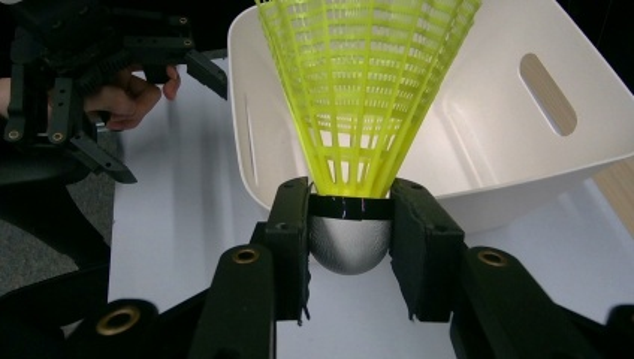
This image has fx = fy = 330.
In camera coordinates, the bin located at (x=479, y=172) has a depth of 34.6 cm.
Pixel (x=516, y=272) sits 6.3 cm from the camera.
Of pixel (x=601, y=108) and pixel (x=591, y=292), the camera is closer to pixel (x=601, y=108).
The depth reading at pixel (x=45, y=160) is 29.4 cm.
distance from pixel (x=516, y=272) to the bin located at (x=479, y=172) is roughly 31.4 cm
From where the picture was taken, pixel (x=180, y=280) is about 30.0 cm away.
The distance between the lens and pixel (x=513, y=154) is 31.5 cm.
